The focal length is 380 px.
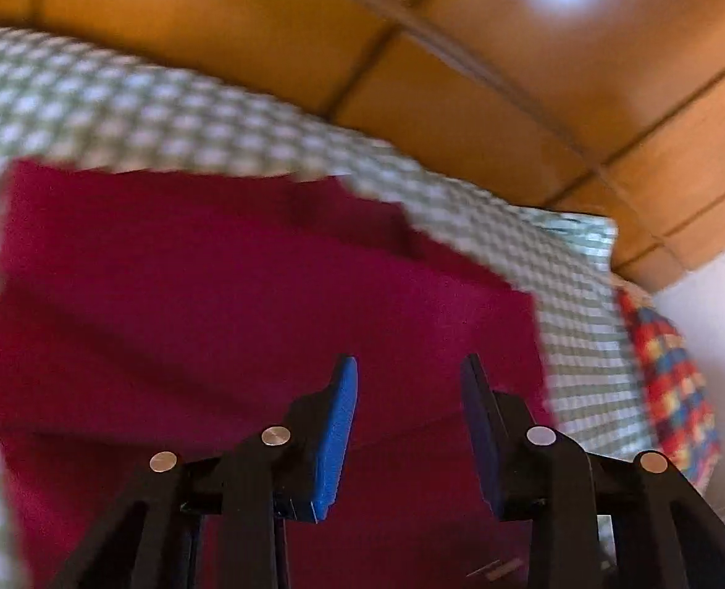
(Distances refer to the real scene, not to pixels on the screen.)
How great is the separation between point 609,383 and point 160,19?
0.744m

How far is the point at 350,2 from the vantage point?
0.930ft

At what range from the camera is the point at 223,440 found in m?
0.193

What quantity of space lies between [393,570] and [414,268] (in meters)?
0.233

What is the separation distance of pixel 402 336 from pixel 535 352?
172 millimetres

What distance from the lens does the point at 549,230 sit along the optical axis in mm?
582

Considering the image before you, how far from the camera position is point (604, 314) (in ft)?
1.862

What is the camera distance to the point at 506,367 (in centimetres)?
33.8

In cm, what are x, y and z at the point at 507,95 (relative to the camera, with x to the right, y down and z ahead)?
(16.7, -23.7, 38.3)

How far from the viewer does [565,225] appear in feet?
1.926

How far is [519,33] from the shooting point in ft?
1.006

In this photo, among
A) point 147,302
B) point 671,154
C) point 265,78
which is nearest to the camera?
point 147,302

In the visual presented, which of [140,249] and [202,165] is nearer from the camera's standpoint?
[140,249]

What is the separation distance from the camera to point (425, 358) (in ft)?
0.964

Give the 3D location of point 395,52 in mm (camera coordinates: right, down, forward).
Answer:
(28, -250, 337)

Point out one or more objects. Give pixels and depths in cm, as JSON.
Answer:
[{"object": "shirt", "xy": [195, 304], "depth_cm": 21.7}]

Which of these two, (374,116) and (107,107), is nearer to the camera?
(107,107)

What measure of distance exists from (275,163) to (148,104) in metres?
0.126
